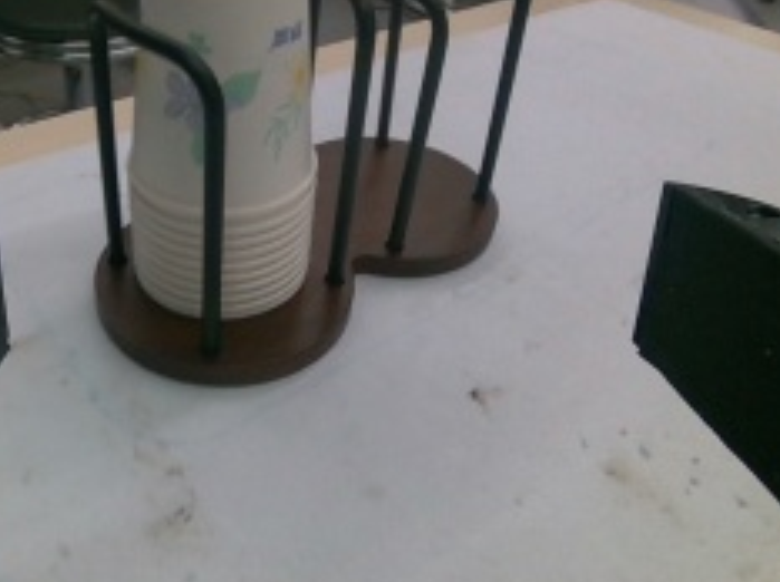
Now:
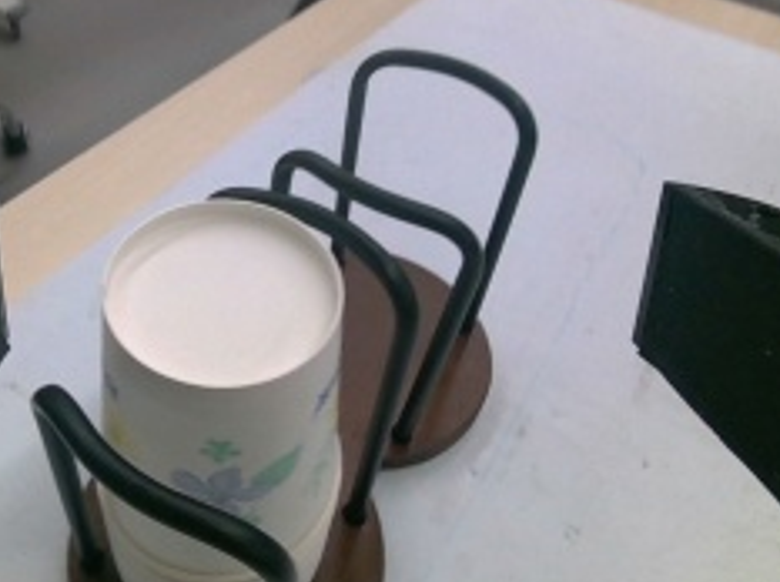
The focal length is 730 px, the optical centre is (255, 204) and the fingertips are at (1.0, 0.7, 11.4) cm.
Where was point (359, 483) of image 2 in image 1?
[335, 246]
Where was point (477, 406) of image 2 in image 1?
[473, 252]
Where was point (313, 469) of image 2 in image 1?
[273, 122]
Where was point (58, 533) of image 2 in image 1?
[100, 256]
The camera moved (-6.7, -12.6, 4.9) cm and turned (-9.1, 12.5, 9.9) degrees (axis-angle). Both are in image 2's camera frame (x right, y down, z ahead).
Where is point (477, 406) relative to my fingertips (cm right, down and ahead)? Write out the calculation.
Same point in image 1: (473, 252)
Lens distortion: small
Without the rotation = (473, 252) rotated by (9.1, -12.5, -9.9) degrees = (304, 113)
Shift in y = 113 - 406 = -293 px
Pixels from centre = 113 - 204 = -91 px
Depth = (focal length × move down - pixels from centre × move ahead) / shift = (730 × (-12.6) - (-91) × 4.9) / (-293) = (-9198 - (-445.9)) / (-293) = -8752.1 / (-293) = 29.9 cm
Right of the camera = (x - centre x) × depth / focal length = (477 - 255) × 29.9 / 730 = 9.1 cm
Down from the camera = (y - centre y) × depth / focal length = (406 - 204) × 29.9 / 730 = 8.3 cm
Offset = (right, down, depth) - fingertips = (9.1, 8.3, 29.9) - (1.0, 0.7, 11.4) = (8.1, 7.6, 18.5) cm
Is that point where the fingertips would close? no
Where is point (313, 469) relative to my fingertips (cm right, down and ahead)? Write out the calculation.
Same point in image 1: (273, 122)
Lens distortion: small
Without the rotation = (273, 122) rotated by (9.1, -12.5, -9.9) degrees = (85, 11)
Shift in y = 11 - 469 = -458 px
Pixels from centre = 11 - 204 = -193 px
Depth = (focal length × move down - pixels from centre × move ahead) / shift = (730 × (-12.6) - (-193) × 4.9) / (-458) = (-9198 - (-945.7)) / (-458) = -8252.3 / (-458) = 18.0 cm
Right of the camera = (x - centre x) × depth / focal length = (313 - 255) × 18.0 / 730 = 1.4 cm
Down from the camera = (y - centre y) × depth / focal length = (469 - 204) × 18.0 / 730 = 6.5 cm
Offset = (right, down, depth) - fingertips = (1.4, 6.5, 18.0) - (1.0, 0.7, 11.4) = (0.4, 5.8, 6.6) cm
Is that point where the fingertips would close? no
